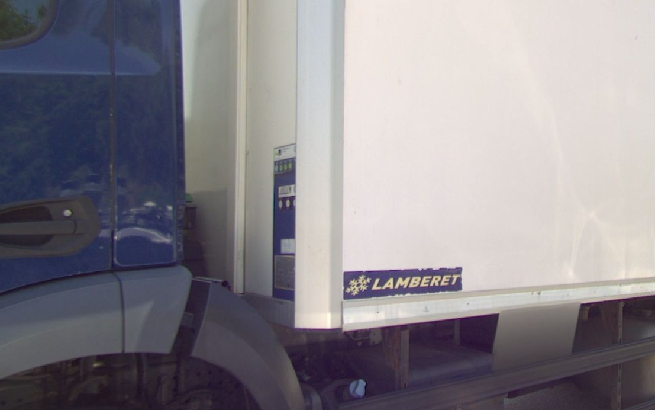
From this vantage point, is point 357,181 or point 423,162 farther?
point 423,162

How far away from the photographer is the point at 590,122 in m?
2.86

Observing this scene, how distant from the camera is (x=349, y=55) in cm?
208

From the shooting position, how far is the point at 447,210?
7.48 feet

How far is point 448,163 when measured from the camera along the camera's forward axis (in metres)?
2.31

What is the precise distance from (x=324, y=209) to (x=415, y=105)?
538 millimetres

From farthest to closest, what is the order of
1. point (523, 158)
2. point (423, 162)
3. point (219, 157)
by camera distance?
point (523, 158), point (423, 162), point (219, 157)

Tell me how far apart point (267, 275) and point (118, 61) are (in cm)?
101

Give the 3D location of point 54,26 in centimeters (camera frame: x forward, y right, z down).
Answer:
(200, -84, -53)

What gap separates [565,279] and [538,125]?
719mm

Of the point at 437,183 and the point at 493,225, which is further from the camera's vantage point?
the point at 493,225

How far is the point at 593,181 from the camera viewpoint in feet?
9.40

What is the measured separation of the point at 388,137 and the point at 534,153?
97 centimetres

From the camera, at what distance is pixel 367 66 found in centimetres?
213

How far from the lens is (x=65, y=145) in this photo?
67.9 inches

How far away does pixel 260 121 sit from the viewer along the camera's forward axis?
255 cm

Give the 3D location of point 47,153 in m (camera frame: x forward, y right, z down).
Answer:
(1.71, -0.75, -0.13)

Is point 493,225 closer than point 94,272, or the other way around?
point 94,272

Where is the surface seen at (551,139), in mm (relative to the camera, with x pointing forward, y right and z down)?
(2712, 1069, -303)

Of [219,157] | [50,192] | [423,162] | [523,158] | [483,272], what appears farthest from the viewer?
[523,158]

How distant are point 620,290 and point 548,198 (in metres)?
0.69

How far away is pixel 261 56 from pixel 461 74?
2.77ft

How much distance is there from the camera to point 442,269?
2283 millimetres
